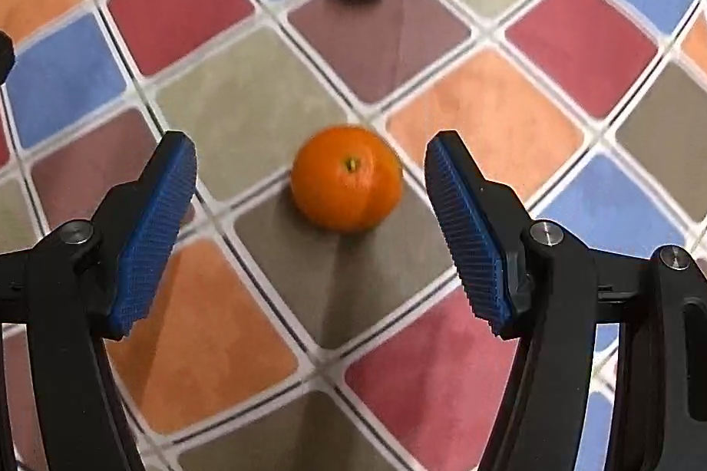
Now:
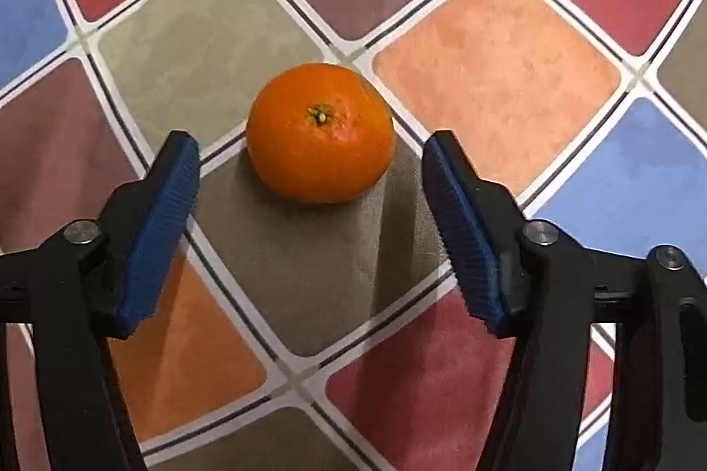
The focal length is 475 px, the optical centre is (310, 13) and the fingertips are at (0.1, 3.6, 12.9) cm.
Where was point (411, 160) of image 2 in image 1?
[415, 200]
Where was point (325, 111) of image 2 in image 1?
[351, 157]
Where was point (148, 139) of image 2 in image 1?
[202, 179]
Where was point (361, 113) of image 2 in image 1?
[378, 159]
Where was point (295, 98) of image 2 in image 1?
[329, 148]
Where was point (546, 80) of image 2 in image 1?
[523, 139]
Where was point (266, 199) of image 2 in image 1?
[301, 227]
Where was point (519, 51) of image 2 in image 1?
[502, 116]
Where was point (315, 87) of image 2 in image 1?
[344, 140]
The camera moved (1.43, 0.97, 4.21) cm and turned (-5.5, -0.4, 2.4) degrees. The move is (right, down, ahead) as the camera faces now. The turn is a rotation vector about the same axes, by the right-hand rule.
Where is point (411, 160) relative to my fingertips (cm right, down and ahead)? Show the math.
Same point in image 1: (415, 200)
Lens distortion: too large to triangulate
Depth ~ 13.9 cm
Right of the camera ~ 3.1 cm
Down from the camera ~ 4.5 cm
Offset = (right, down, depth) - fingertips = (3.1, 4.5, 13.9) - (0.1, 3.6, 12.9) = (3.0, 0.9, 1.0) cm
Is that point where the fingertips would close? maybe
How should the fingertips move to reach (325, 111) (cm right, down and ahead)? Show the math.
Same point in image 1: (351, 157)
Lens distortion: too large to triangulate
Depth ~ 11.7 cm
Right of the camera = (x - centre x) * depth / focal length = (325 - 310) * 11.7 / 475 = 0.4 cm
Down from the camera = (y - centre y) * depth / focal length = (111 - 13) * 11.7 / 475 = 2.4 cm
Offset = (right, down, depth) - fingertips = (0.4, 2.4, 11.7) - (0.1, 3.6, 12.9) = (0.3, -1.2, -1.2) cm
Is that point where the fingertips would close? maybe
